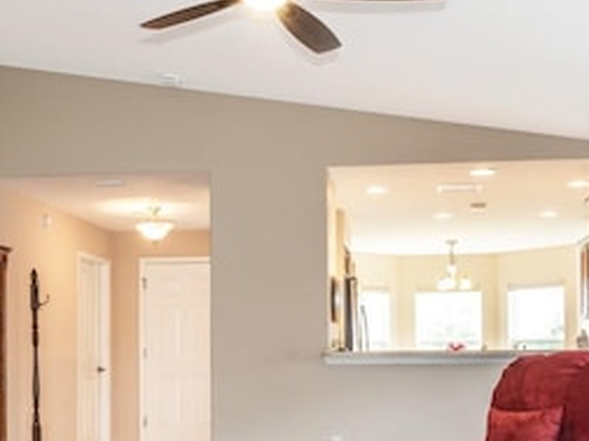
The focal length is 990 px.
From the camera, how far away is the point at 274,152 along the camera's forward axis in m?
6.89

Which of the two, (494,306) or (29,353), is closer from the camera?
(29,353)

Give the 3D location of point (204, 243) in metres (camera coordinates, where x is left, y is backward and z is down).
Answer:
(0.92, -10.03, 0.24)

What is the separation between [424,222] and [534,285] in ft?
13.8

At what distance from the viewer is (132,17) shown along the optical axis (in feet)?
18.4

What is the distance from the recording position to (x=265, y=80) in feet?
21.2

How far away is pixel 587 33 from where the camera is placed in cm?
467

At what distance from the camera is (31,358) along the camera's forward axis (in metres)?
7.75

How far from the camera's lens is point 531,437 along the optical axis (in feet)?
13.3

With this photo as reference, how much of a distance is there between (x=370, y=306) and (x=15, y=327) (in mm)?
8803

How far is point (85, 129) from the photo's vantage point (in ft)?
22.9

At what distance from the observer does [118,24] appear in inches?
227

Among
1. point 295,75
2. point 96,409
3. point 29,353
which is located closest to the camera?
point 295,75

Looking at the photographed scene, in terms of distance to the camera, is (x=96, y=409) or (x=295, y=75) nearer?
(x=295, y=75)

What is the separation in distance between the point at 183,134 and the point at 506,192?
3.31 meters

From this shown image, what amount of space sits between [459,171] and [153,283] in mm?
3856

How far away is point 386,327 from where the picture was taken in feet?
50.7

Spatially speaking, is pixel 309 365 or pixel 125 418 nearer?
pixel 309 365

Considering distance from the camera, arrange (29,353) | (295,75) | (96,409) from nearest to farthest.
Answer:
(295,75)
(29,353)
(96,409)

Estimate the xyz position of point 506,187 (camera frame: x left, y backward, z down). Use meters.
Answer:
(-1.79, -8.59, -0.27)

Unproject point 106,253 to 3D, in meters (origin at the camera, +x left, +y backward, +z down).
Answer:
(1.89, -9.87, 0.33)

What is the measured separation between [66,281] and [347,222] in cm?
344

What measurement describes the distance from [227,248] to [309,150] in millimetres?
877
